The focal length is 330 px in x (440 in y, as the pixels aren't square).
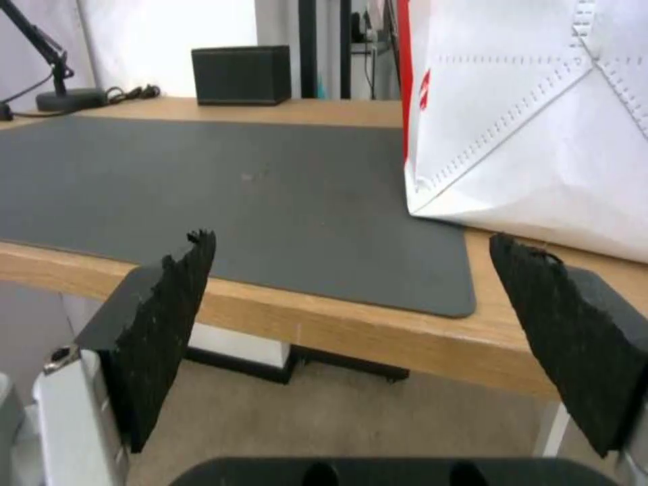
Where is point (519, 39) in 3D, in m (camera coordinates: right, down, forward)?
(0.122, -0.097, 0.209)

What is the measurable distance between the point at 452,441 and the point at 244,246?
1.025 m

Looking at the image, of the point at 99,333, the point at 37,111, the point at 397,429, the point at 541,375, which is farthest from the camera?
the point at 397,429

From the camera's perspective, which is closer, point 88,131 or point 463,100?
point 463,100

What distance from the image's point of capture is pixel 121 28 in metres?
0.914

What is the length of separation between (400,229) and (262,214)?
0.124 meters

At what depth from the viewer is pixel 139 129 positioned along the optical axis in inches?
23.42

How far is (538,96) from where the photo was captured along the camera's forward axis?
20.8cm

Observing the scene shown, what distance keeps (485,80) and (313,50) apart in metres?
0.801

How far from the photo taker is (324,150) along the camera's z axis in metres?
0.447

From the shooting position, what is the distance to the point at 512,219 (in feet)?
0.757

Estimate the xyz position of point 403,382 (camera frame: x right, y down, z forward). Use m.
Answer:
(0.282, 0.388, 1.222)

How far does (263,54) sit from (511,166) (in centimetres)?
61.3

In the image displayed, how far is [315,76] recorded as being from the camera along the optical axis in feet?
3.194

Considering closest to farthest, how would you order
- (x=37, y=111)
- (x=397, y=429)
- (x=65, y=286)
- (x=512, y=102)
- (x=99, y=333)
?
(x=99, y=333) → (x=512, y=102) → (x=65, y=286) → (x=37, y=111) → (x=397, y=429)

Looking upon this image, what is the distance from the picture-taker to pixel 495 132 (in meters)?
0.226

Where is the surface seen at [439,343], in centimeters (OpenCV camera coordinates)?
(6.0, 4.0, 17.6)

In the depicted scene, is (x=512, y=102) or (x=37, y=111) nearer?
(x=512, y=102)

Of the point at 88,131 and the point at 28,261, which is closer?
the point at 28,261

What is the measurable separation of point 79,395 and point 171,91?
1.024 m

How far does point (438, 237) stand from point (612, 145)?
0.110 metres

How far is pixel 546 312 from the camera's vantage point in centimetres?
9.6

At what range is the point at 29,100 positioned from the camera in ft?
3.384
